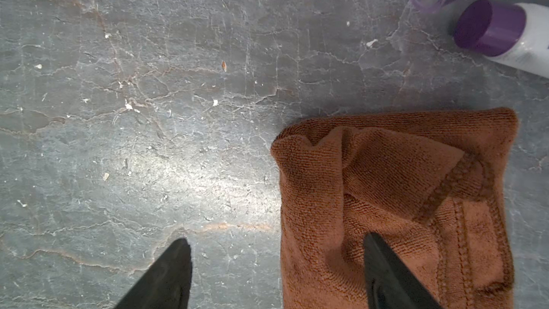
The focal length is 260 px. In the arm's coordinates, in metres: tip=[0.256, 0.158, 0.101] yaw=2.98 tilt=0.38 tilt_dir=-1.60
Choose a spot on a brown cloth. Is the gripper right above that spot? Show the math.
Brown cloth: at (400, 176)
Spot straight below the gripper: (281, 204)
Offset right in the picture ≈ 0.064 m
Offset up in the picture ≈ 0.018 m
Picture right, in the arm's axes = (cos(yaw), sin(yaw)) = (cos(2.98), sin(2.98)) = (-0.987, 0.161)
Picture up, in the arm's axes = (-sin(yaw), cos(yaw)) = (-0.161, -0.987)
Move = offset right * picture right + offset up * picture up = 0.064 * (-0.987, 0.161) + 0.018 * (-0.161, -0.987) = (-0.066, -0.007) m
Goal = tip + move = (0.256, 0.158) + (-0.066, -0.007) = (0.190, 0.151) m
Length of the move = sqrt((-0.066)^2 + (-0.007)^2) = 0.066 m
Lined up (within 0.02 m)? 0.066 >= 0.02, so no
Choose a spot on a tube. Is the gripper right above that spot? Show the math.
Tube: at (543, 36)
Spot straight below the gripper: (281, 204)
Offset right in the picture ≈ 0.140 m
Offset up in the picture ≈ 0.088 m
Picture right, in the arm's axes = (cos(yaw), sin(yaw)) = (cos(2.98), sin(2.98)) = (-0.987, 0.161)
Picture up, in the arm's axes = (-sin(yaw), cos(yaw)) = (-0.161, -0.987)
Move = offset right * picture right + offset up * picture up = 0.140 * (-0.987, 0.161) + 0.088 * (-0.161, -0.987) = (-0.152, -0.064) m
Goal = tip + move = (0.256, 0.158) + (-0.152, -0.064) = (0.104, 0.094) m
Length of the move = sqrt((-0.152)^2 + (-0.064)^2) = 0.165 m
Lined up (within 0.02 m)? 0.165 >= 0.02, so no
